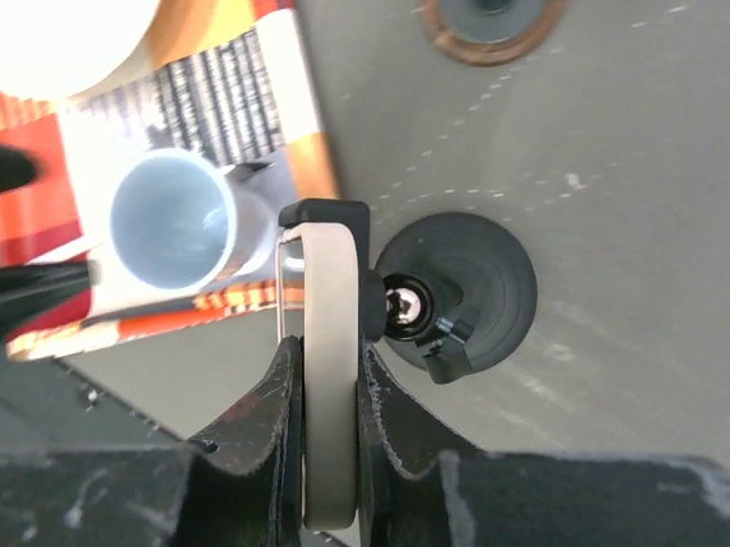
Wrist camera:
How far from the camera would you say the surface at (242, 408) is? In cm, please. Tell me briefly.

The surface at (242, 408) lies at roughly 9.0 centimeters from the camera.

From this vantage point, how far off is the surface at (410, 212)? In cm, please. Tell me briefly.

From the viewpoint of this photo, the surface at (410, 212) is 35.7 centimeters away.

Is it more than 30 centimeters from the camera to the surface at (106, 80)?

yep

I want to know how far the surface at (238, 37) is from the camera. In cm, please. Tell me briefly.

The surface at (238, 37) is at a depth of 36.9 centimeters.

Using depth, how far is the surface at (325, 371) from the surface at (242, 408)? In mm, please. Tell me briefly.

The surface at (325, 371) and the surface at (242, 408) sit about 23 millimeters from each other.

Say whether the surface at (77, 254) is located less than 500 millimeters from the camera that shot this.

yep

